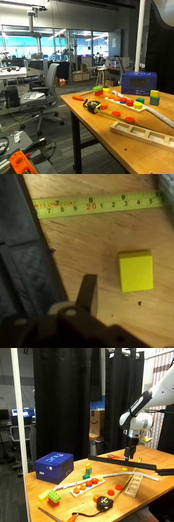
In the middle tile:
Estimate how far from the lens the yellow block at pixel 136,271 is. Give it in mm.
231 millimeters.

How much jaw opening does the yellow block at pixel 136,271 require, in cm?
2.8 centimeters.

